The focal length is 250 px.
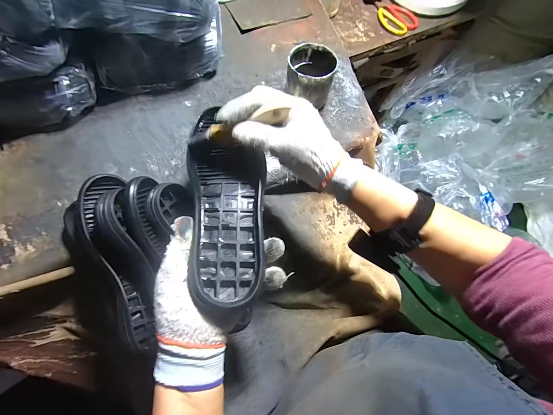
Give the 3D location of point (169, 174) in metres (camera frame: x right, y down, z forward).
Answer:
(-0.194, -0.060, 0.464)

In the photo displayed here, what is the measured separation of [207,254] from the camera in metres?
0.285

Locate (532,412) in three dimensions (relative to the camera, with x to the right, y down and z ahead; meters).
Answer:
(0.173, 0.139, 0.173)

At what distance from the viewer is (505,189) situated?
37.30 inches

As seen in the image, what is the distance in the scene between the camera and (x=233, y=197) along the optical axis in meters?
0.312

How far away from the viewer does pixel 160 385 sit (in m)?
0.247

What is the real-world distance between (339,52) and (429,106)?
53.2cm

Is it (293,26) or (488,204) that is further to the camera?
(488,204)

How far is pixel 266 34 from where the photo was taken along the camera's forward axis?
593 millimetres

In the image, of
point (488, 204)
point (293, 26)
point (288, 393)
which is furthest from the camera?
point (488, 204)

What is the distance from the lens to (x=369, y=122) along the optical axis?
20.51 inches

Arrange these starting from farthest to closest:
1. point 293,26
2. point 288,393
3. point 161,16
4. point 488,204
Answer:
point 488,204 → point 293,26 → point 161,16 → point 288,393

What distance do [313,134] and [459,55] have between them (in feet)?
3.178

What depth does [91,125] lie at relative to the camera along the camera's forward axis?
1.603 feet

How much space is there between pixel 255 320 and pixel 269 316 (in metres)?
0.028

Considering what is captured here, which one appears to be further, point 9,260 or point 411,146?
point 411,146

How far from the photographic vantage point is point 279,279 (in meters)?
0.264

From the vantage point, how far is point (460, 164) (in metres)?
0.877

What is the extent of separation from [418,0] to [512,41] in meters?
0.573

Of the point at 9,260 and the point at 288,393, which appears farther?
the point at 9,260

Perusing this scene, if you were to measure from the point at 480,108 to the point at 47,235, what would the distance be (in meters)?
1.241

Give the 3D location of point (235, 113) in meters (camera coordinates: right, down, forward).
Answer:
(-0.045, -0.105, 0.284)

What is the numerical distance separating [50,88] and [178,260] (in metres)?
0.399
